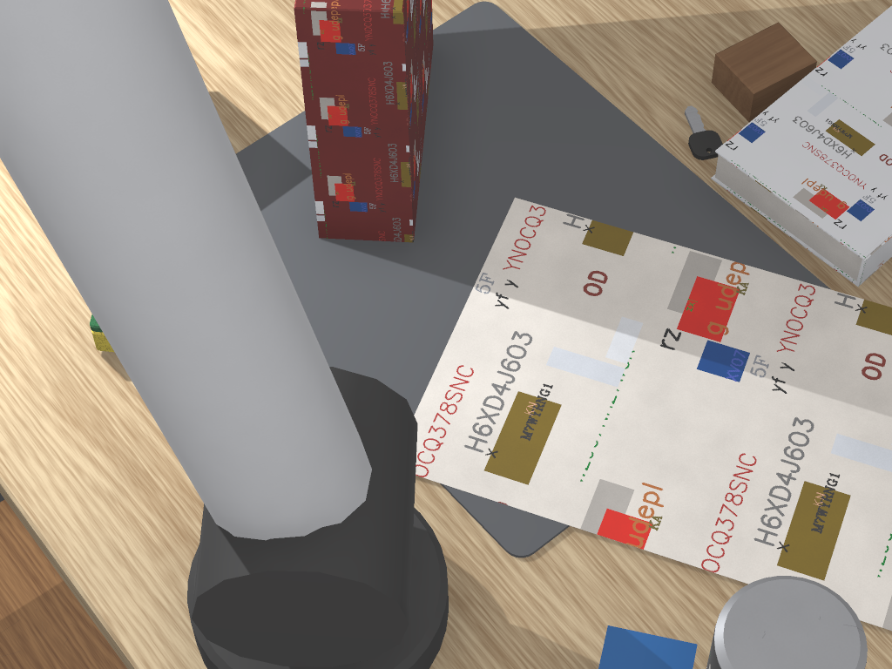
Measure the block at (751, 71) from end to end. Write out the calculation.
True size ≈ 5.8 cm
Edge pixels: (723, 95), (794, 37)
Size in the image = √((794 - 723)² + (95 - 37)²) = 92 px
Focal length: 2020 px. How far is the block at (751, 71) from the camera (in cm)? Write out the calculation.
Distance = focal length × true size / size in the image = 2020 × 5.8 / 92 = 127.3 cm
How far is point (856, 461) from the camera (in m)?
1.159
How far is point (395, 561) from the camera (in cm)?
98.4
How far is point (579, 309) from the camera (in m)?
1.221
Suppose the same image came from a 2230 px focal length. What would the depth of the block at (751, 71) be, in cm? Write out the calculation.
Distance = focal length × true size / size in the image = 2230 × 5.8 / 92 = 140.6 cm
